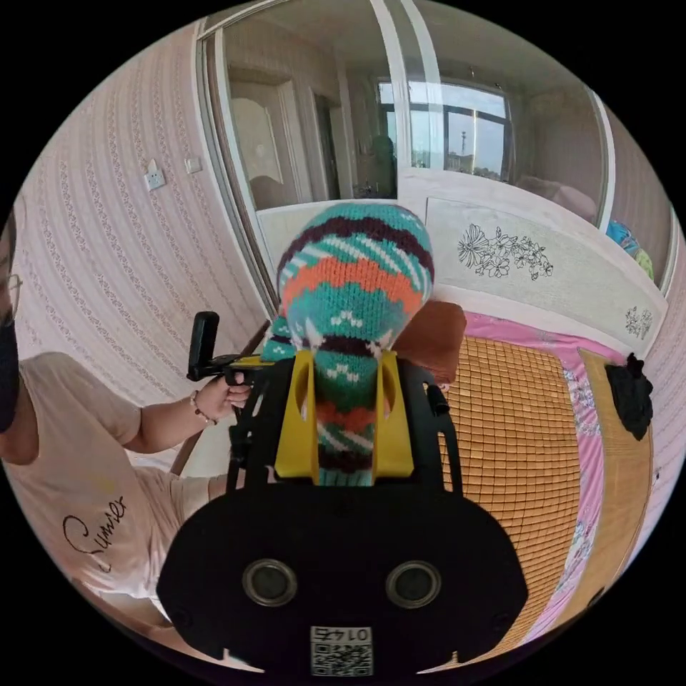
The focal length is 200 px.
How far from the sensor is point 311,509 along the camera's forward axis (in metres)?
0.044

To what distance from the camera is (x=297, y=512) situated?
43 mm
